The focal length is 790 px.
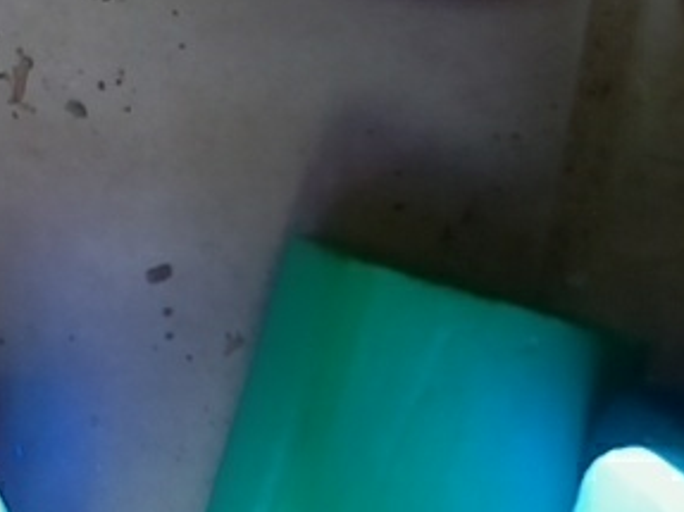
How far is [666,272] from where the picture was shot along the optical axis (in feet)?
0.314

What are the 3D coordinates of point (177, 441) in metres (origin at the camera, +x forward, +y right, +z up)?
(0.084, -0.017, -0.020)

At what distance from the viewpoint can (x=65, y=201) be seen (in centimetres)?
7.9

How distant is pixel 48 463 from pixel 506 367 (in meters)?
0.048

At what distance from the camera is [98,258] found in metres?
0.081

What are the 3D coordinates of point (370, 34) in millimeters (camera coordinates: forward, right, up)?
(83, 3, 24)

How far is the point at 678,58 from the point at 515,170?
2.4 cm

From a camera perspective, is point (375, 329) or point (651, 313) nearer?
point (375, 329)

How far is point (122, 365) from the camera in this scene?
3.25 inches

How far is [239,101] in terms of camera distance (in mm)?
81

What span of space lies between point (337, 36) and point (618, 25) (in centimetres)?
3.3

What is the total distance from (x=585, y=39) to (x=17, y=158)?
6.3 cm

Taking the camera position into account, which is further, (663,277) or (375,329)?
(663,277)

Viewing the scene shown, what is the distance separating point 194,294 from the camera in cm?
8.3

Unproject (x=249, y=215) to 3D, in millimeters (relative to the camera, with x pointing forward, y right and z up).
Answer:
(83, -10, 4)

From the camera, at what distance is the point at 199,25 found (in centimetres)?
7.9

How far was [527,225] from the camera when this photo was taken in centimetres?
9.1

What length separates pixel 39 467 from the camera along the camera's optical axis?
0.082 m

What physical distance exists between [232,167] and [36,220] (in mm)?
21

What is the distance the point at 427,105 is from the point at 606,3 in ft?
0.079
